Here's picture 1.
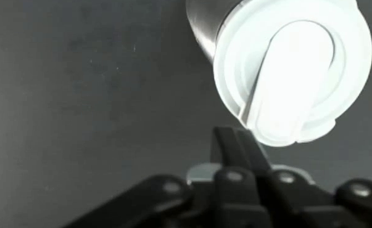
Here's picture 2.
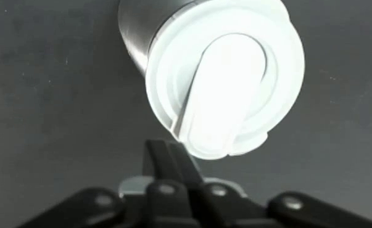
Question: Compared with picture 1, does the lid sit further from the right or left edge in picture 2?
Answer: Right.

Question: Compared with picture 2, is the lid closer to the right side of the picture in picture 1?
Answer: Yes.

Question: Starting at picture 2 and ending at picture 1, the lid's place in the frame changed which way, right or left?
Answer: Right.

